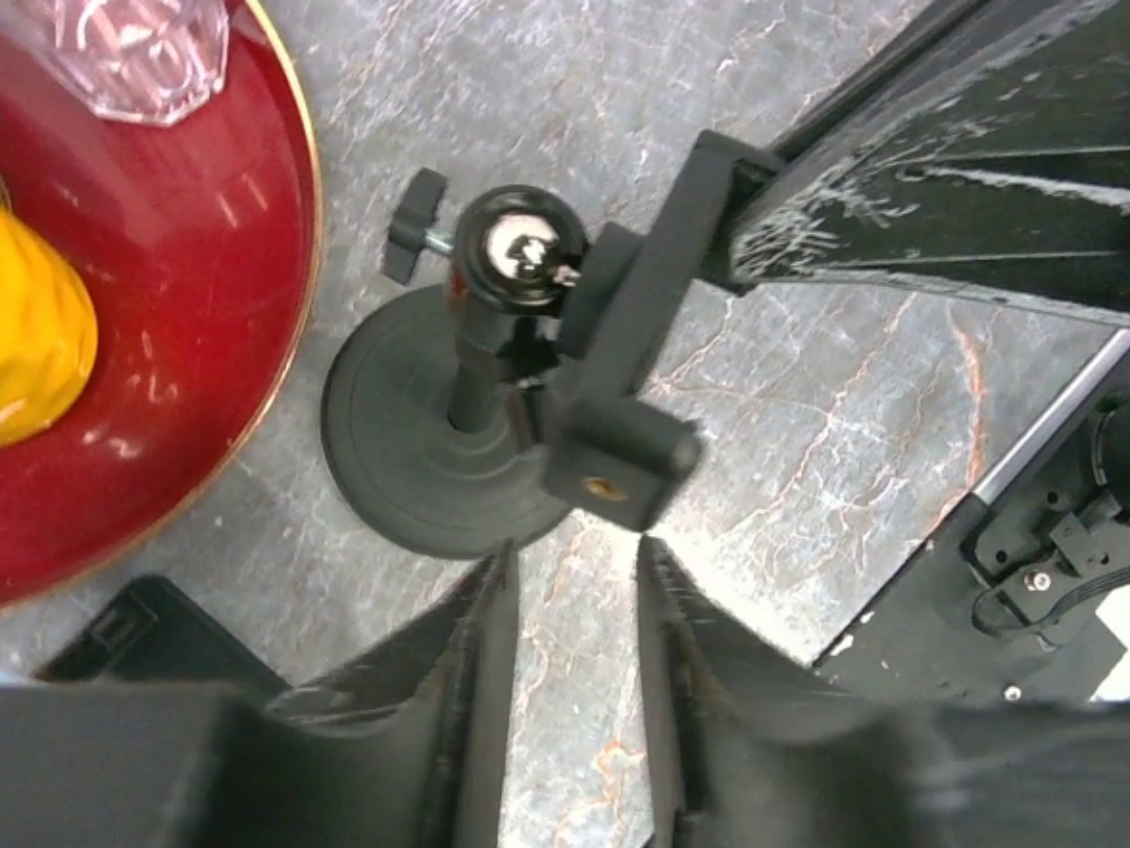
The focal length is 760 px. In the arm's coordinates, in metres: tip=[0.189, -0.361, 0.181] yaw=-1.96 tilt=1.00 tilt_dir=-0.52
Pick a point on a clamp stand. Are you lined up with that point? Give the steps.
Clamp stand: pixel (431, 466)
Where the gripper would land if lowered vertically: (505, 553)
Offset right in the image ≈ -0.031 m
Offset up in the image ≈ 0.035 m
Image right, in the arm's axes = (cos(yaw), sin(yaw)) = (cos(-1.96), sin(-1.96)) = (-0.379, -0.925)
Image up, in the arm's axes = (-sin(yaw), cos(yaw)) = (0.925, -0.379)
Move = offset right * image right + offset up * image up = -0.031 * (-0.379, -0.925) + 0.035 * (0.925, -0.379) = (0.044, 0.015) m
New position = tip + move = (0.189, -0.361) + (0.044, 0.015) = (0.233, -0.346) m
Length of the move = sqrt(0.044^2 + 0.015^2) = 0.046 m
Lined up (within 0.02 m)? 0.046 >= 0.02, so no
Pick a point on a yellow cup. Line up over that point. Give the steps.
Yellow cup: pixel (25, 306)
Where the gripper would land if lowered vertically: (505, 553)
Offset right in the image ≈ -0.153 m
Offset up in the image ≈ 0.077 m
Image right, in the arm's axes = (cos(yaw), sin(yaw)) = (cos(-1.96), sin(-1.96)) = (-0.379, -0.925)
Image up, in the arm's axes = (-sin(yaw), cos(yaw)) = (0.925, -0.379)
Move = offset right * image right + offset up * image up = -0.153 * (-0.379, -0.925) + 0.077 * (0.925, -0.379) = (0.129, 0.112) m
New position = tip + move = (0.189, -0.361) + (0.129, 0.112) = (0.318, -0.249) m
Length of the move = sqrt(0.129^2 + 0.112^2) = 0.171 m
Lined up already (within 0.02 m)? 0.171 >= 0.02, so no
